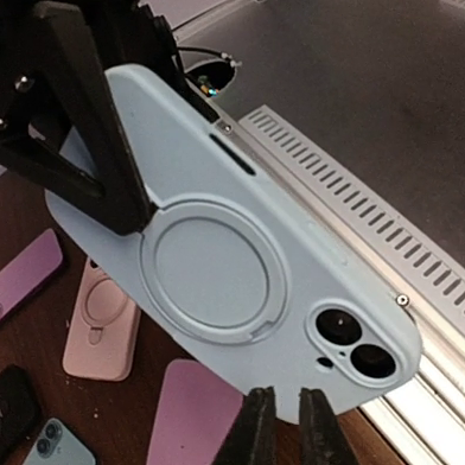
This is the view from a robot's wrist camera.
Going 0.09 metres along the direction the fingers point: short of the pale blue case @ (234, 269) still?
no
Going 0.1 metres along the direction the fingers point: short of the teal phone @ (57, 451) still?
no
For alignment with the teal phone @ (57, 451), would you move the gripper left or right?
Pretty sure it's left.
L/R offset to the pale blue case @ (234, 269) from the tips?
It comes to 1.8 centimetres left.
